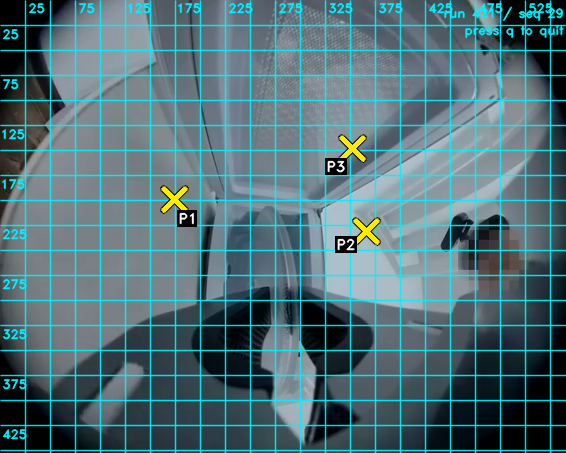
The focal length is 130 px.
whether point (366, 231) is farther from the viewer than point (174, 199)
Yes.

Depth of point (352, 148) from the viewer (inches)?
Roughly 4.8 in from the viewpoint.

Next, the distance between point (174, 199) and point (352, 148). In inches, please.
The distance is about 8.2 in.

